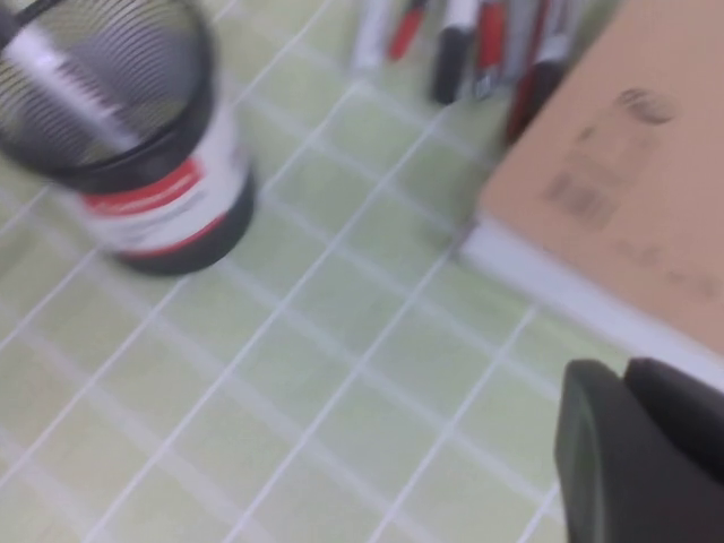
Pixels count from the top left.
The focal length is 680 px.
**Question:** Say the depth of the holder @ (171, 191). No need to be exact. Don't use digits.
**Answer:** Twenty-seven centimetres

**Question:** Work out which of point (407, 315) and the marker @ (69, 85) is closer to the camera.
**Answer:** The marker @ (69, 85)

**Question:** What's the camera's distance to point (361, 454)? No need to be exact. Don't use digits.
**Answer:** Twenty-nine centimetres

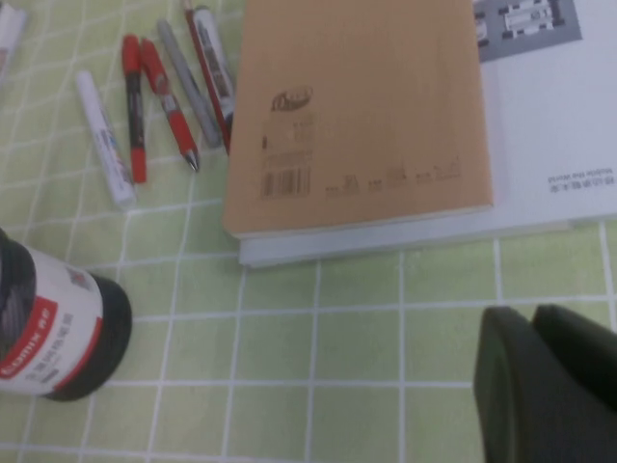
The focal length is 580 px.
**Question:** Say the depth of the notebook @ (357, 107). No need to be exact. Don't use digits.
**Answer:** Thirty-three centimetres

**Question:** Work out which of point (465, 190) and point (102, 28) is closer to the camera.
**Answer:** Point (465, 190)

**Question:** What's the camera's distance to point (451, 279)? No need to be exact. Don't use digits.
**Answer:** Thirty centimetres

